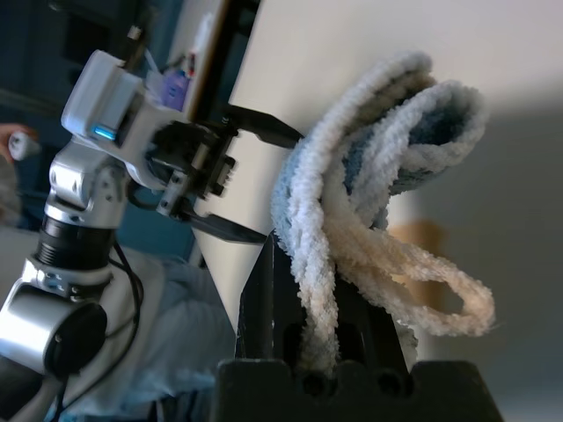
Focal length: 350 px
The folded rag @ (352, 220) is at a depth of 9.2 cm.
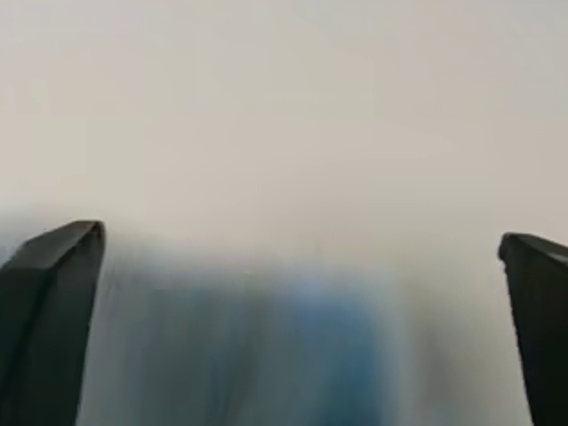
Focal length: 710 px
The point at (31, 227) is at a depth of 19.8 cm.
